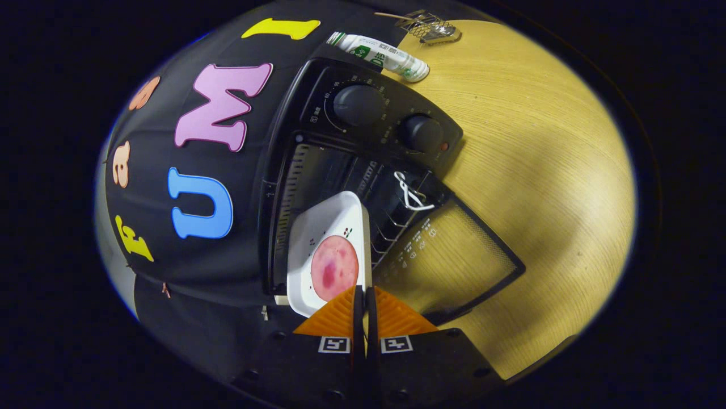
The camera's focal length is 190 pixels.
Along the camera's viewing axis, the spot at pixel [455, 227] is 7.9 inches out.
The spot at pixel [296, 253] is farther from the camera than the spot at pixel [361, 143] by 3.7 inches.
The spot at pixel [359, 106] sits 4.1 inches from the camera.
A straight line from the spot at pixel [296, 253] to the spot at pixel [359, 106] would be 8.3 inches long.
The spot at pixel [450, 184] appears at a camera distance of 8.3 inches.
The camera is separated from the spot at pixel [433, 108] by 5.3 inches.
